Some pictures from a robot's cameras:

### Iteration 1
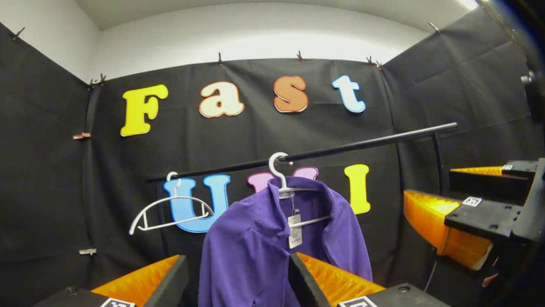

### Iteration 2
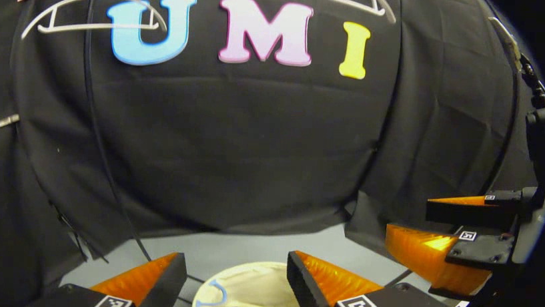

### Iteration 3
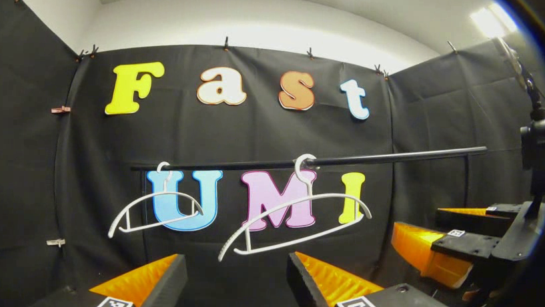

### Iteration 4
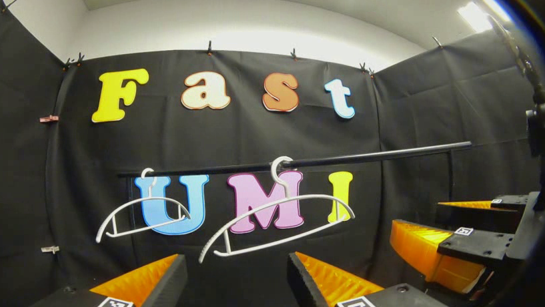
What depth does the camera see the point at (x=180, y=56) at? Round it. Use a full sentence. From where the picture was taken, the point at (x=180, y=56) is about 96 cm away.
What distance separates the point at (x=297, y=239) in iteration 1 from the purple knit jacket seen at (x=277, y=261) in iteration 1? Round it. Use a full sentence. Taking depth into account, the point at (x=297, y=239) in iteration 1 and the purple knit jacket seen at (x=277, y=261) in iteration 1 are 8 cm apart.
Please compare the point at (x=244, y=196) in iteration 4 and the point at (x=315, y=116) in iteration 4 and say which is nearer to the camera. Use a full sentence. Looking at the point at (x=244, y=196) in iteration 4 and the point at (x=315, y=116) in iteration 4, the camera sits closer to the point at (x=244, y=196) in iteration 4.
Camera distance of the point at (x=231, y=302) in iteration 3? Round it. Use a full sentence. The point at (x=231, y=302) in iteration 3 sits 75 cm from the camera.
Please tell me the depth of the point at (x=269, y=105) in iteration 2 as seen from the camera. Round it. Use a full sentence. The camera depth at the point at (x=269, y=105) in iteration 2 is 74 cm.
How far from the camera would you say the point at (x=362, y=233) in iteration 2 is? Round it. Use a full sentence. The distance between the camera and the point at (x=362, y=233) in iteration 2 comes out to 104 cm.
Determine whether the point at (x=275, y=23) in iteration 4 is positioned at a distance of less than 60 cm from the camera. No
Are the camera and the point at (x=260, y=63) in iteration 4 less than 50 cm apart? No
